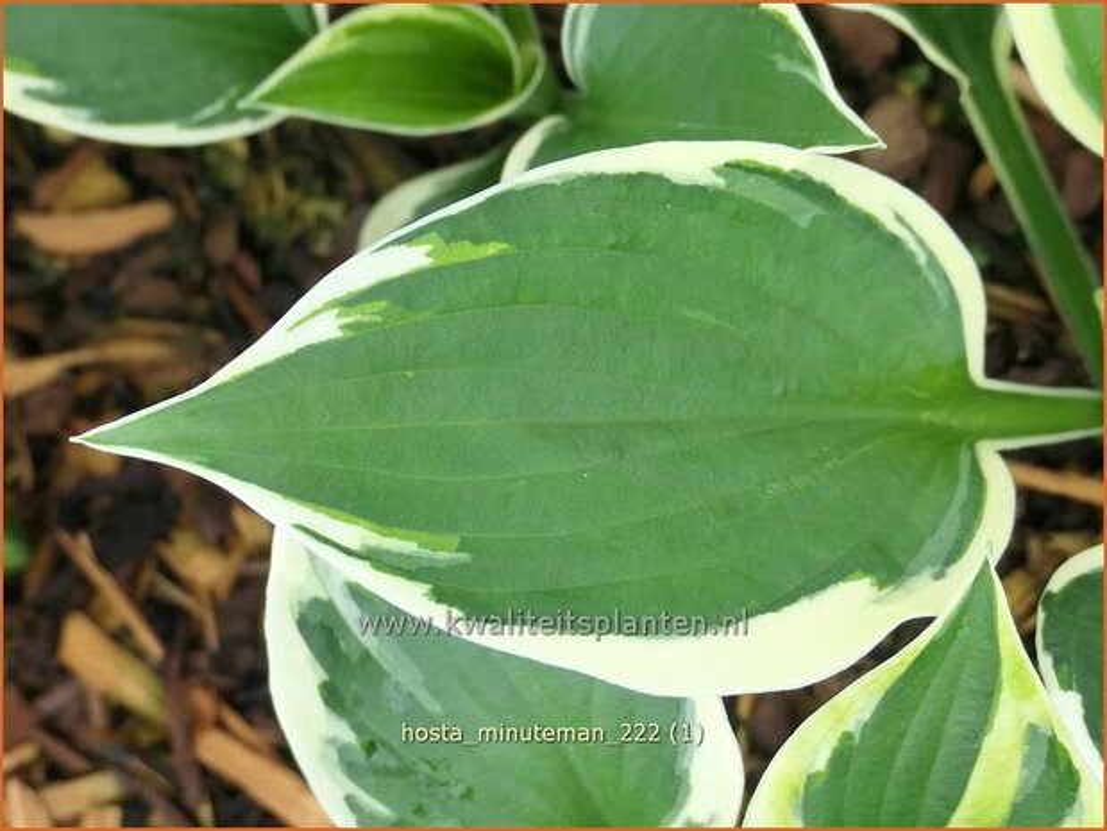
Tell me how far it is between the small hosta leaf at [430, 193] and the wood chip at [95, 227]. (in centimetres)
7.3 cm
Next, the distance between the surface at [791, 354] and the surface at [424, 712]. (in centimetres)
8.1 cm
What distance is there between the surface at [2, 494] and the surface at [514, 360] (centimetres)?
13.7 cm
Of the two, the surface at [791, 354] and the wood chip at [95, 227], which is closest to the camera?
The surface at [791, 354]
